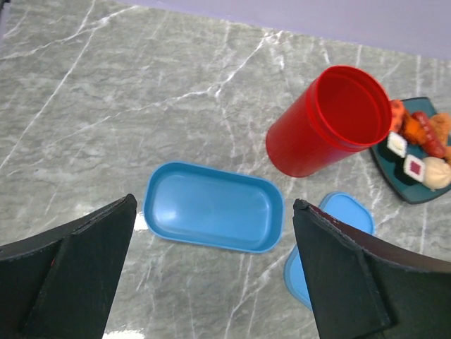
| distance camera to the tall red cup | 39 cm. |
| length (the tall red cup) | 18 cm. |
| the tall red cup_width | 10 cm. |
| the food at pixel (x=437, y=171) depth | 47 cm. |
| 3D dist the dark teal plate at pixel (x=416, y=194) to the tall red cup at pixel (x=340, y=116) | 22 cm. |
